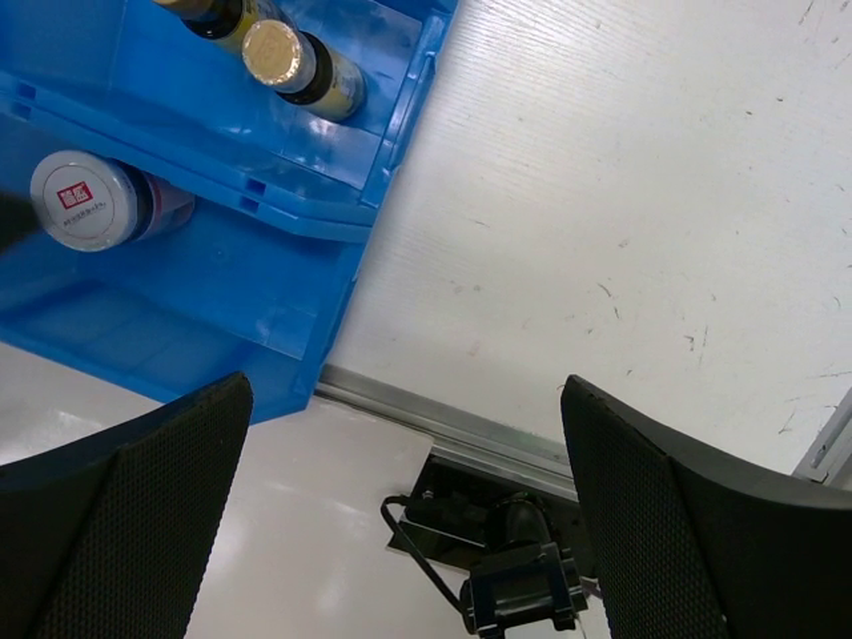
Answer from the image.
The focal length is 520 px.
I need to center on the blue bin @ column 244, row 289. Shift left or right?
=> I'd say left.
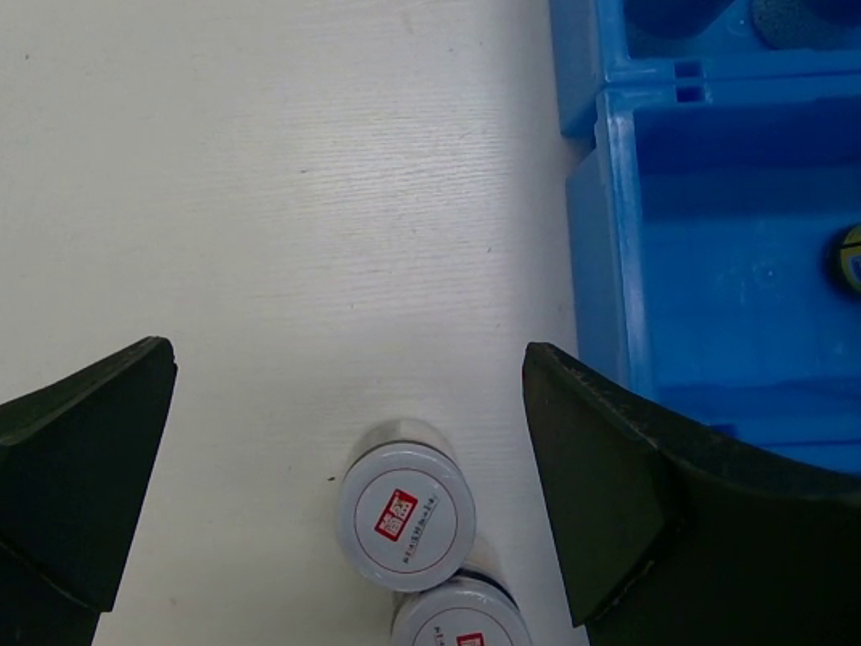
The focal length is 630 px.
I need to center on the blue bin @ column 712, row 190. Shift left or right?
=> I'd say right.
